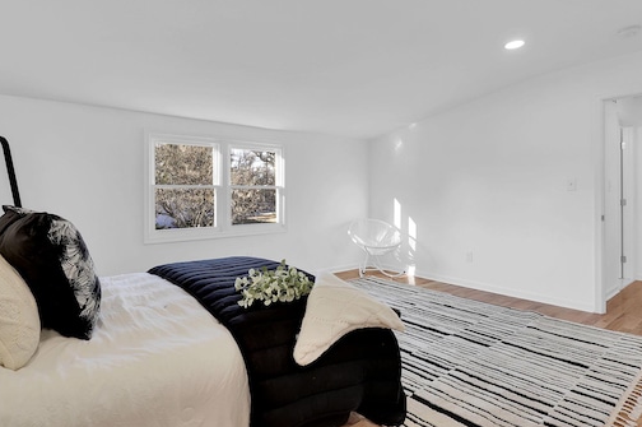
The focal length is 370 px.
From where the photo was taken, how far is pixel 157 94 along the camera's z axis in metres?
3.38

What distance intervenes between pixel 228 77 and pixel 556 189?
3451mm

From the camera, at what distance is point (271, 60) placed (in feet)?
9.81

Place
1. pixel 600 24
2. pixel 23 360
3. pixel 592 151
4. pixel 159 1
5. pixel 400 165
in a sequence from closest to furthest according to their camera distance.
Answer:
pixel 23 360, pixel 159 1, pixel 600 24, pixel 592 151, pixel 400 165

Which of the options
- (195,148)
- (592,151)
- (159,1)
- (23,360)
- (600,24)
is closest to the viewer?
(23,360)

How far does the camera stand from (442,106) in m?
4.61

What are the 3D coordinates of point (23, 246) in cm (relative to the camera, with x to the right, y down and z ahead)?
(-107, 12, 134)

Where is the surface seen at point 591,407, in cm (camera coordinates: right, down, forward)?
(144, 103, 208)

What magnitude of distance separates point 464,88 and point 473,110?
1.76 feet

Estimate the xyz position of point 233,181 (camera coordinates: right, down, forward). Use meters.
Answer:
(-1.08, -0.40, 4.58)

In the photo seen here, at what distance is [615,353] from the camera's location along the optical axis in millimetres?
2759

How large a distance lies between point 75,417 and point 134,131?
10.4 feet

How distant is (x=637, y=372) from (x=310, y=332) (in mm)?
2300

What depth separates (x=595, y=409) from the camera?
2059 millimetres

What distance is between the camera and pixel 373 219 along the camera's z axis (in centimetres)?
576

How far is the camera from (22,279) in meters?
1.34

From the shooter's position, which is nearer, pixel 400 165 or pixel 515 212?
pixel 515 212

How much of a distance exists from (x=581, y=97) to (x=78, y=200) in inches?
194

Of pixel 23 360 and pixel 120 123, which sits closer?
pixel 23 360

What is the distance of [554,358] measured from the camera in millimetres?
2672

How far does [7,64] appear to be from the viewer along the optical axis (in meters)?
2.58

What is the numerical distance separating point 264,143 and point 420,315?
272cm

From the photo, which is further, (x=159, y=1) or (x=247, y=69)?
(x=247, y=69)
